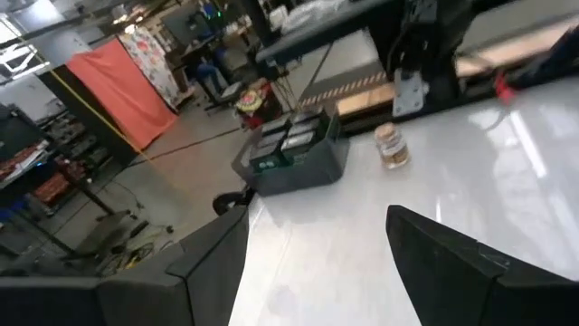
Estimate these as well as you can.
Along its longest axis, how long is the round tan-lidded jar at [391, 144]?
Approximately 66 mm.
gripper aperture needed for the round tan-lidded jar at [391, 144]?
Somewhere near 37 mm.
